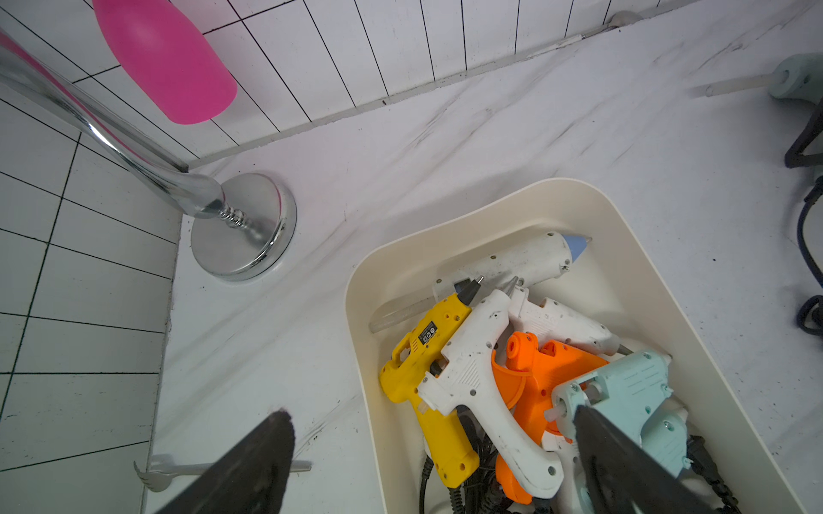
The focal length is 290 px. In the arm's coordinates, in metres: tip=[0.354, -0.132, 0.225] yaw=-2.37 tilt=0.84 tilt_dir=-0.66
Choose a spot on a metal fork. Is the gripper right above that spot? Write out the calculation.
Metal fork: at (155, 479)
Spot straight below the gripper: (449, 395)
Offset right in the image ≈ -0.329 m
Offset up in the image ≈ -0.083 m
Image right, in the arm's axes = (cos(yaw), sin(yaw)) = (cos(-2.37), sin(-2.37)) = (-0.717, -0.697)
Image up, in the arm's axes = (-sin(yaw), cos(yaw)) = (0.697, -0.717)
Move = offset right · image right + offset up · image up = -0.329 · (-0.717, -0.697) + (-0.083) · (0.697, -0.717) = (0.178, 0.289) m
Goal = tip + move = (0.354, -0.132) + (0.178, 0.289) = (0.532, 0.157) m
Distance to move = √(0.178² + 0.289²) = 0.339 m
Lined up (within 0.02 m)? 0.339 ≥ 0.02, so no
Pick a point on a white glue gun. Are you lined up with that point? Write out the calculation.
White glue gun: at (464, 384)
Spot straight below the gripper: (449, 395)
Offset right in the image ≈ 0.010 m
Offset up in the image ≈ 0.008 m
Image right, in the arm's axes = (cos(yaw), sin(yaw)) = (cos(-2.37), sin(-2.37)) = (-0.717, -0.697)
Image up, in the arm's axes = (-sin(yaw), cos(yaw)) = (0.697, -0.717)
Move = offset right · image right + offset up · image up = 0.010 · (-0.717, -0.697) + 0.008 · (0.697, -0.717) = (-0.002, -0.013) m
Goal = tip + move = (0.354, -0.132) + (-0.002, -0.013) = (0.352, -0.145) m
Distance to move = √((-0.002)² + (-0.013)²) = 0.013 m
Lined up (within 0.02 m)? 0.013 < 0.02, so yes
